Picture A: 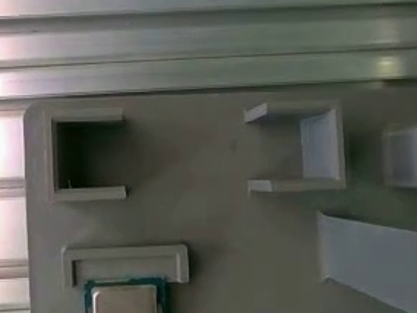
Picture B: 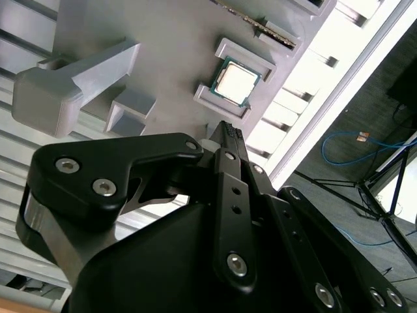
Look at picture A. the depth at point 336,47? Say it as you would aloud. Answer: Thirty-one centimetres.
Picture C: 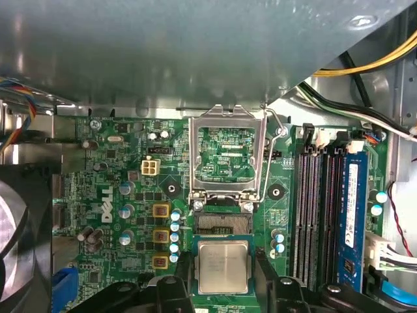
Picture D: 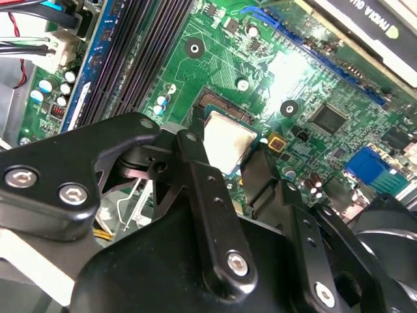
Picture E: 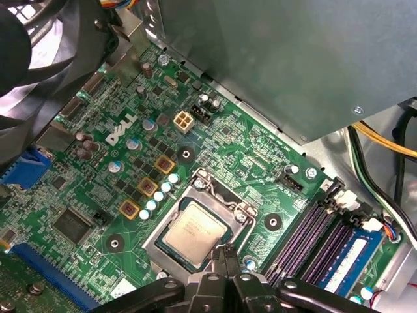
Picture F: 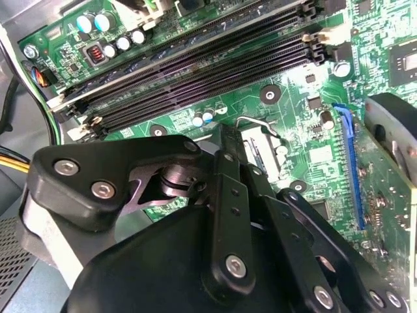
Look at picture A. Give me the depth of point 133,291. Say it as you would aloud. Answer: Twenty-six centimetres.
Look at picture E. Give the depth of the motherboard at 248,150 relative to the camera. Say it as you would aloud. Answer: Eighteen centimetres.
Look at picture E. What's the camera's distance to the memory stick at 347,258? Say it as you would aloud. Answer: Sixteen centimetres.
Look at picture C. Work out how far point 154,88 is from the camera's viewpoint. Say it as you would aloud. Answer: Thirteen centimetres.
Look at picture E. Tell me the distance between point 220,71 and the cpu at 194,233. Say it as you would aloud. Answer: Eleven centimetres.
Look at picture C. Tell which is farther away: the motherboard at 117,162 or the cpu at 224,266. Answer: The motherboard.
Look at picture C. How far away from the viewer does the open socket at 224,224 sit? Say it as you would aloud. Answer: Nineteen centimetres.
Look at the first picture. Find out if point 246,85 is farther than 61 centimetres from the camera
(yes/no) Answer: No.
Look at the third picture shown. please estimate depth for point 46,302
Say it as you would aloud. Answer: Thirteen centimetres.
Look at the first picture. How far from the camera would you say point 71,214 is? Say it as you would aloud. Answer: Twenty-seven centimetres.
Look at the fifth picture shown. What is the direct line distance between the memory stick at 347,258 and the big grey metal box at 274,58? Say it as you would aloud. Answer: Thirteen centimetres.
